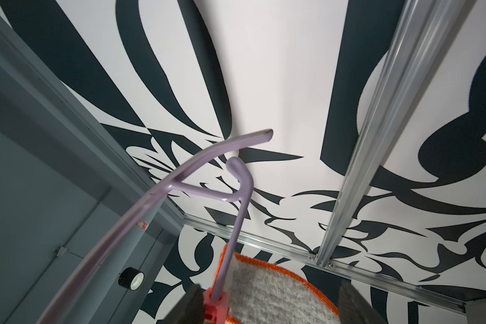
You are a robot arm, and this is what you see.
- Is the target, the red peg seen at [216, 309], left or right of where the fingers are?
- left
